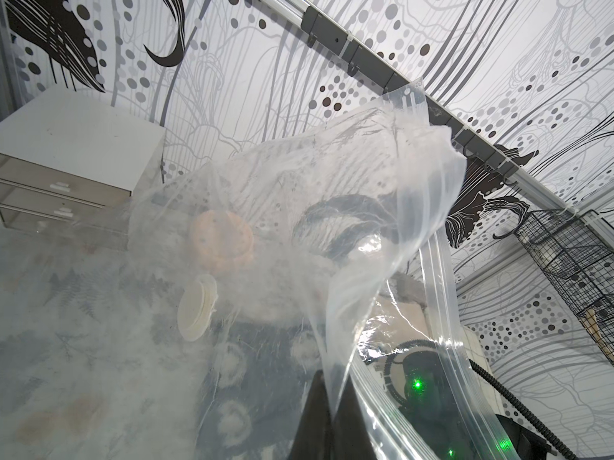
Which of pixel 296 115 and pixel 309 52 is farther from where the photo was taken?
pixel 296 115

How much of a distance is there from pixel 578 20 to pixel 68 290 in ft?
2.929

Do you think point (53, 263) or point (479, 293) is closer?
point (53, 263)

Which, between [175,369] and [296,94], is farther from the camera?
[296,94]

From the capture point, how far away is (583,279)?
582 mm

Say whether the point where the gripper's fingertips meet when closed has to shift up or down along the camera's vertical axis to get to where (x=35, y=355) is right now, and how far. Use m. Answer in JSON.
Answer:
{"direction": "down", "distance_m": 0.097}

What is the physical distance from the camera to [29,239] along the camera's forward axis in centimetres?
42.7

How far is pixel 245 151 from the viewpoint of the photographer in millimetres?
532

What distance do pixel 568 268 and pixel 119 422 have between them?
37.50 inches

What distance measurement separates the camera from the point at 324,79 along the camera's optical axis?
45.1cm

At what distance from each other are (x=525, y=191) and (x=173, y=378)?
0.821 meters

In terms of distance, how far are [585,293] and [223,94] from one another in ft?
2.897

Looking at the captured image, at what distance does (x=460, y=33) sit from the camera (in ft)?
1.325

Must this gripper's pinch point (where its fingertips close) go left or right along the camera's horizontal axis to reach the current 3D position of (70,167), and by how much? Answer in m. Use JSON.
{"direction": "left", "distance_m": 0.315}

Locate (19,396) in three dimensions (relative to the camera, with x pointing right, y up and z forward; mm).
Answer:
(-331, -181, 329)

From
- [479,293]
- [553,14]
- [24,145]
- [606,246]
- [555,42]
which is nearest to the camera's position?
[24,145]

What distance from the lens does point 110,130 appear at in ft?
1.423

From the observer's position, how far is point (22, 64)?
42.8 centimetres

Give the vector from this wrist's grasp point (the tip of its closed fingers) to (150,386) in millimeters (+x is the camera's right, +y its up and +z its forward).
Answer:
(-227, -156, 289)

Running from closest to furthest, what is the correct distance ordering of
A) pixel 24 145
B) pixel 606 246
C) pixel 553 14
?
pixel 24 145, pixel 553 14, pixel 606 246

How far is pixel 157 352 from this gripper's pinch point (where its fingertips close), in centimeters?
41.2

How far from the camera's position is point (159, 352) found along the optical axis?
414mm

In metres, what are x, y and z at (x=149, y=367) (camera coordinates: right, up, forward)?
(-0.227, -0.188, 0.397)

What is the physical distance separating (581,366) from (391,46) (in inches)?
32.59

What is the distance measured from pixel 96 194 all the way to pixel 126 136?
4.26 inches

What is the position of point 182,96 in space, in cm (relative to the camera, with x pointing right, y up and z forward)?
(-21.0, 21.4, 46.5)

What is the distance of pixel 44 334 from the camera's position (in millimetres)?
370
